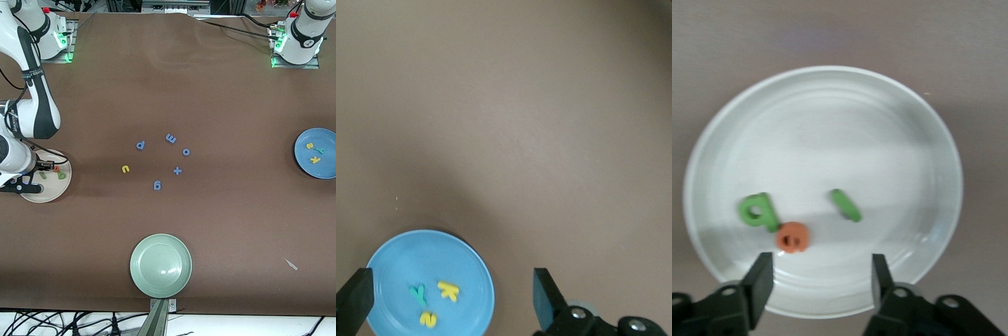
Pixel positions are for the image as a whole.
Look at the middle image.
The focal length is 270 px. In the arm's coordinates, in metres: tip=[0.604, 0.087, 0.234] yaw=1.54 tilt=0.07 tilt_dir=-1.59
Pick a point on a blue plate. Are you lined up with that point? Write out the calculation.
Blue plate: at (413, 259)
Where the gripper would land: (476, 198)
Error right in the image ≈ -0.098 m
Error up in the image ≈ -0.093 m
Image right, in the arm's axes = (cos(yaw), sin(yaw)) = (cos(1.54), sin(1.54)) = (0.031, 1.000)
Image up, in the arm's axes = (-sin(yaw), cos(yaw)) = (-1.000, 0.031)
Move = error right × image right + error up × image up = -0.098 × (0.031, 1.000) + (-0.093) × (-1.000, 0.031) = (0.090, -0.101) m
Goal = tip + move = (0.604, 0.087) + (0.090, -0.101) = (0.694, -0.014) m
Length of the move = √(0.090² + (-0.101)²) = 0.135 m
Lined up (within 0.02 m)? 0.135 ≥ 0.02, so no
